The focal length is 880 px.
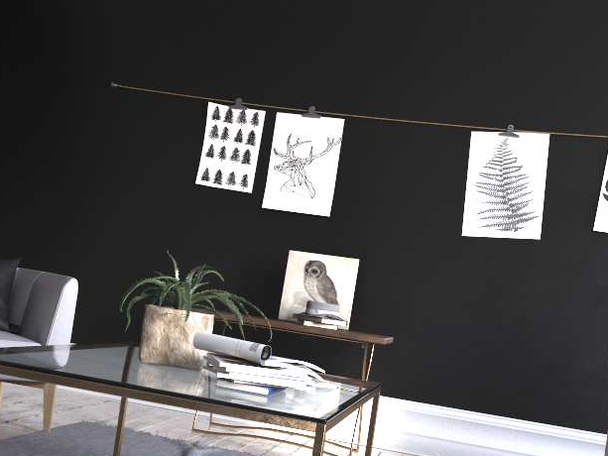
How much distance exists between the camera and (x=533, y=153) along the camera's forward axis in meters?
5.60

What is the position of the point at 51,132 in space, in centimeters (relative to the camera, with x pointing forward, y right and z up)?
(621, -180, 68)

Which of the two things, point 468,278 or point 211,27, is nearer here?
point 468,278

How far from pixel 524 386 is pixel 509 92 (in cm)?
182

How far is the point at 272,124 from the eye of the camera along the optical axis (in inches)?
233

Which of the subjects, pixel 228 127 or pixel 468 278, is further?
pixel 228 127

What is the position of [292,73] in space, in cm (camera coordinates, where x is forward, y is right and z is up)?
(594, -8, 102)

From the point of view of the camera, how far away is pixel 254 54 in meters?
6.00

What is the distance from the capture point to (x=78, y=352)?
2.89m

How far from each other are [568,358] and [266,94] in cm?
256

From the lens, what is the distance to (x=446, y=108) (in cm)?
573

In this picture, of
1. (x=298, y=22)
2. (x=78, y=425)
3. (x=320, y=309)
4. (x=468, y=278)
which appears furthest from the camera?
(x=298, y=22)

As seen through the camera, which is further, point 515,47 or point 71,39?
point 71,39

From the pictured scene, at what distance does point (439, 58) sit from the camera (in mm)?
5770

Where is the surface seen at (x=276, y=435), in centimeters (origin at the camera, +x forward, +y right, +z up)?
(540, -17, -129)

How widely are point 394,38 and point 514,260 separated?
162cm

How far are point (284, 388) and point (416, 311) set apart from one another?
3.08 m

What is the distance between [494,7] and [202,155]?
81.9 inches

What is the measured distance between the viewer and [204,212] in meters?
5.94

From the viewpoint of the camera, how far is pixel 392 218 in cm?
571

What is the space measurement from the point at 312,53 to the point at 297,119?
0.45 m

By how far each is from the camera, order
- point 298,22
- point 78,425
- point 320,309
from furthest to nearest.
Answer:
point 298,22 > point 320,309 > point 78,425

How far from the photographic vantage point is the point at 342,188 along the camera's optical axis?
579cm
